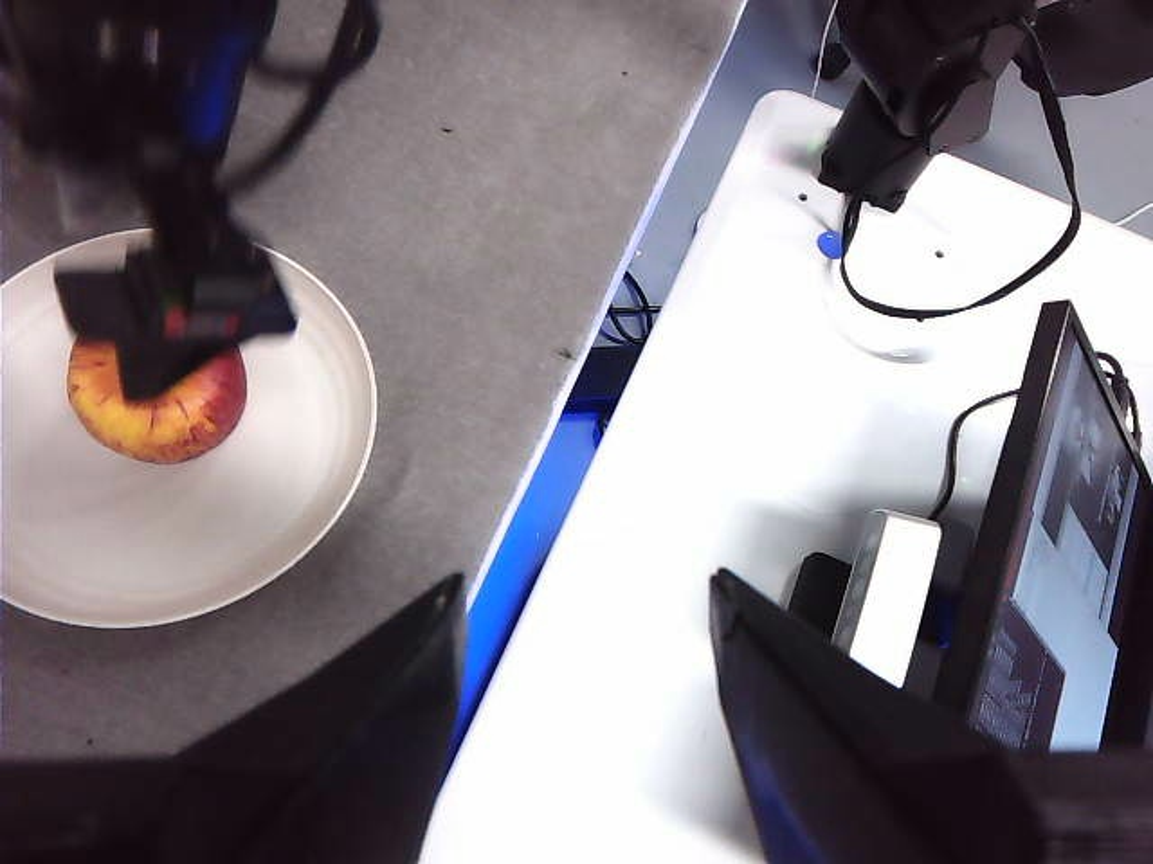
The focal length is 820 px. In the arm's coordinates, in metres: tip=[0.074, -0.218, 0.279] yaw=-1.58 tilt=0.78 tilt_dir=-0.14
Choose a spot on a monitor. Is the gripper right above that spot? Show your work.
Monitor: at (1063, 542)
Spot straight below the gripper: (518, 726)
Offset right in the image ≈ 0.218 m
Offset up in the image ≈ 0.065 m
Image right, in the arm's axes = (cos(yaw), sin(yaw)) = (cos(-1.58), sin(-1.58)) = (-0.009, -1.000)
Image up, in the arm's axes = (-sin(yaw), cos(yaw)) = (1.000, -0.009)
Move = offset right * image right + offset up * image up = 0.218 * (-0.009, -1.000) + 0.065 * (1.000, -0.009) = (0.063, -0.219) m
Target = tip + move = (0.074, -0.218) + (0.063, -0.219) = (0.137, -0.437) m
Length of the move = sqrt(0.063^2 + (-0.219)^2) = 0.228 m
Lined up (within 0.02 m)? 0.228 >= 0.02, so no
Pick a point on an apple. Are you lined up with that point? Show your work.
Apple: at (159, 402)
Spot straight below the gripper: (518, 726)
Offset right in the image ≈ -0.158 m
Offset up in the image ≈ 0.126 m
Image right, in the arm's axes = (cos(yaw), sin(yaw)) = (cos(-1.58), sin(-1.58)) = (-0.009, -1.000)
Image up, in the arm's axes = (-sin(yaw), cos(yaw)) = (1.000, -0.009)
Move = offset right * image right + offset up * image up = -0.158 * (-0.009, -1.000) + 0.126 * (1.000, -0.009) = (0.127, 0.157) m
Target = tip + move = (0.074, -0.218) + (0.127, 0.157) = (0.201, -0.061) m
Length of the move = sqrt(0.127^2 + 0.157^2) = 0.202 m
Lined up (within 0.02 m)? 0.202 >= 0.02, so no
